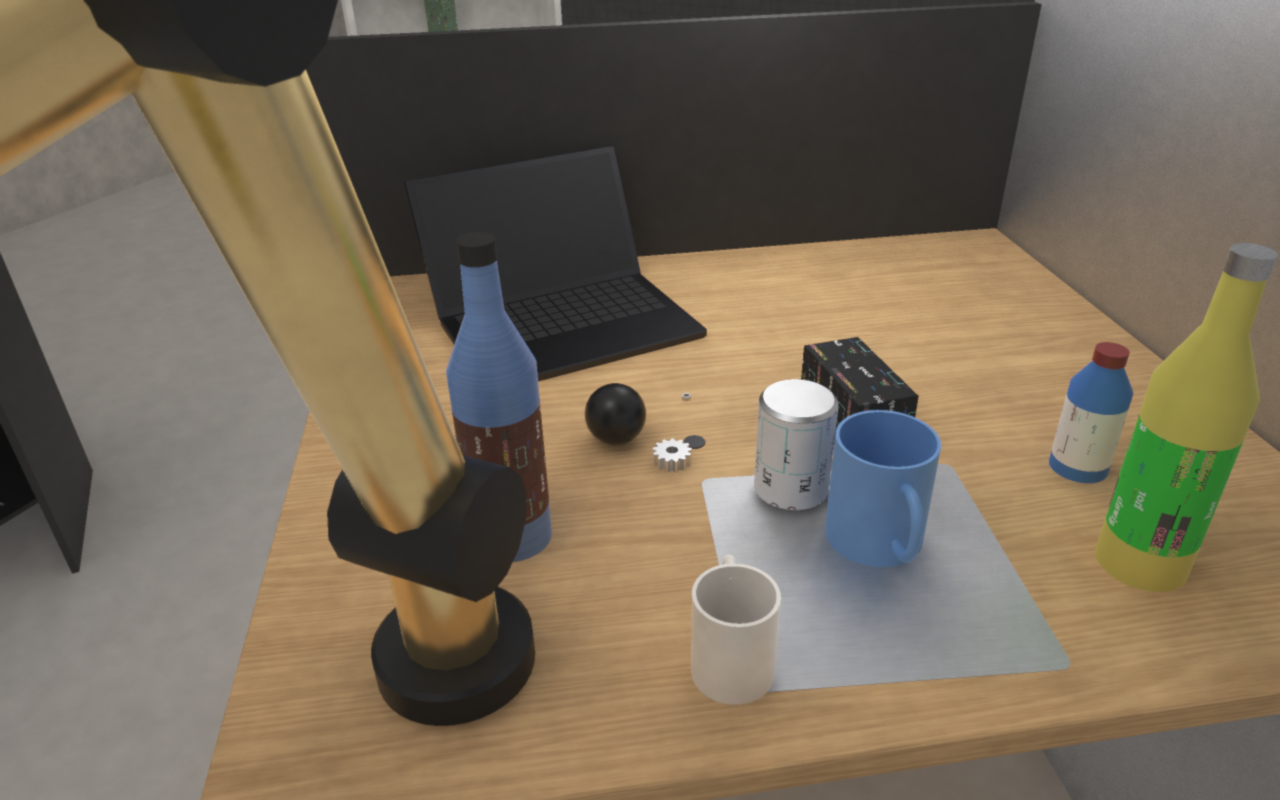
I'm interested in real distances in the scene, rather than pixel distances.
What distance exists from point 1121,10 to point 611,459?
85.1 centimetres

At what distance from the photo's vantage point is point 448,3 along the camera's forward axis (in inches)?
92.93

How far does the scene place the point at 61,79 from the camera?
36.0 centimetres

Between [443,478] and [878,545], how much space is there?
0.410 m

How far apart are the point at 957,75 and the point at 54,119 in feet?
4.111

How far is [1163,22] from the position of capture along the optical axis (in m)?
1.074

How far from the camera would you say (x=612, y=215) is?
4.338 feet

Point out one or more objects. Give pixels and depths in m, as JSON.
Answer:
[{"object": "bottle", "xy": [1093, 416], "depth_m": 0.887}]

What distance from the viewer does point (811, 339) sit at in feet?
3.902

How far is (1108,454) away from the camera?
2.984ft

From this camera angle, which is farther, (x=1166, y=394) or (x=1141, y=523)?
(x=1141, y=523)

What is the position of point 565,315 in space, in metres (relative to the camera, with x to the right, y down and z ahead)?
(-0.100, -0.113, 1.234)

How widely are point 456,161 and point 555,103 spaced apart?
0.162 meters

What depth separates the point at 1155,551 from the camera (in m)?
0.776

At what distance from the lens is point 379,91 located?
4.062 ft

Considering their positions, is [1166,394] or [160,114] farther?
[1166,394]

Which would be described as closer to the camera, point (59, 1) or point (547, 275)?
point (59, 1)

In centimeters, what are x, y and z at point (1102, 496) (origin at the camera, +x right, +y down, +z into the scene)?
(45.7, 9.5, 90.8)
